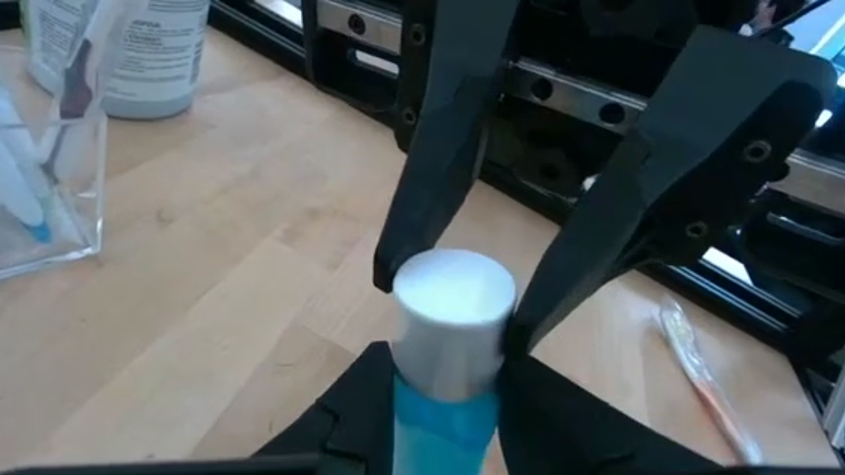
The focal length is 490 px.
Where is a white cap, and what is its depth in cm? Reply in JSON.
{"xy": [452, 284], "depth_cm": 9.0}
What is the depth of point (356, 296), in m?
0.300
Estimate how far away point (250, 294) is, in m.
0.268
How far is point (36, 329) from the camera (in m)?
0.208
